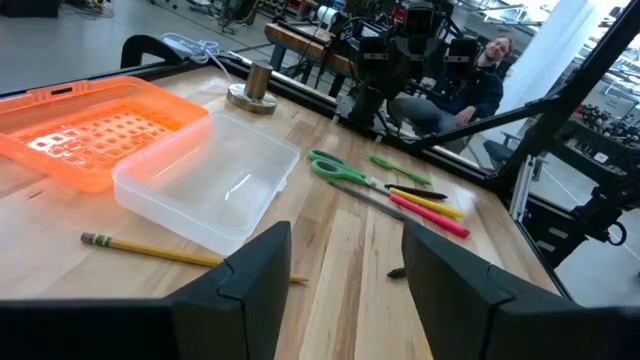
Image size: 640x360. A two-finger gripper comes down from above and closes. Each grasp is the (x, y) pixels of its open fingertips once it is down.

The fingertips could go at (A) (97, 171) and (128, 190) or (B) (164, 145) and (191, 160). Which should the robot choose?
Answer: B

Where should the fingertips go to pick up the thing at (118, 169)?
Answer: [[250, 202], [277, 213]]

